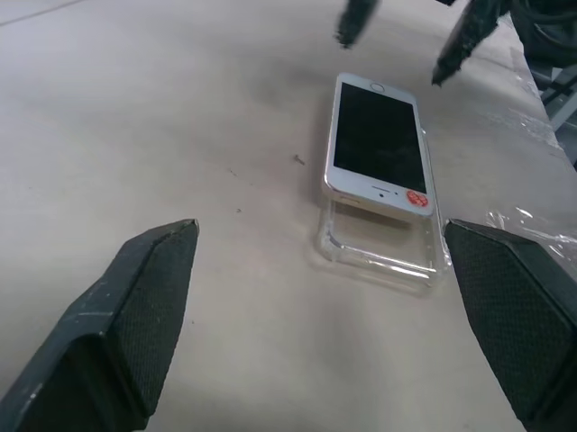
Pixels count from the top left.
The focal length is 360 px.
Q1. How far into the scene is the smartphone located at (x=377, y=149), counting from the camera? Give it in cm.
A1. Looks like 18.4 cm.

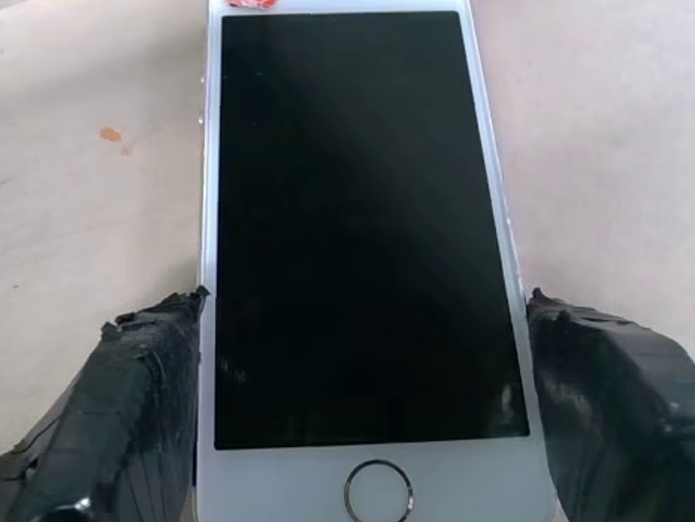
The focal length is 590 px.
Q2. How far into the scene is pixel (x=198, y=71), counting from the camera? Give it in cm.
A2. Looks like 13.4 cm.

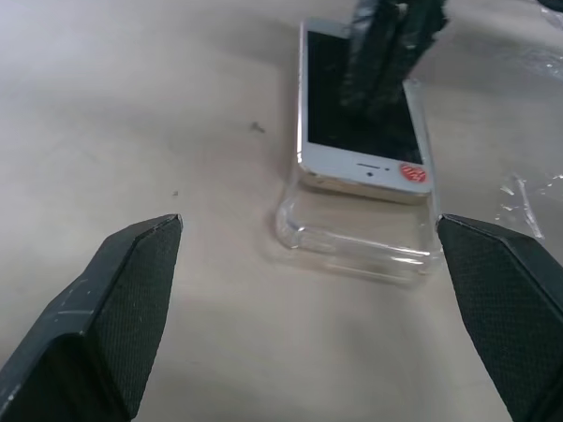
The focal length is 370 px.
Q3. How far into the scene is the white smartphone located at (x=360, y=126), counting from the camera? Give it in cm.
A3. Looks like 15.9 cm.

